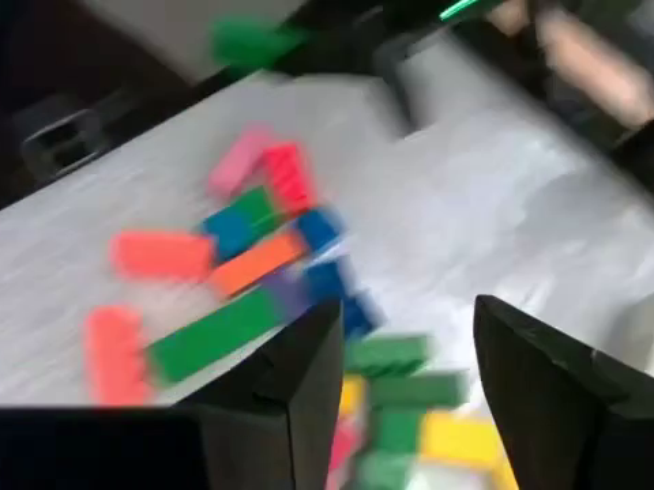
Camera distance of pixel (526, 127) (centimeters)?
49.5 cm
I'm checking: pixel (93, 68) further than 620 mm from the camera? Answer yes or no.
no
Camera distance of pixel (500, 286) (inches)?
15.5 in
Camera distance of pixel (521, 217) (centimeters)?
43.5 cm
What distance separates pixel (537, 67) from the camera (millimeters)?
514 mm
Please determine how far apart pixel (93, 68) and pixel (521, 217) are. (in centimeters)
42.4 cm
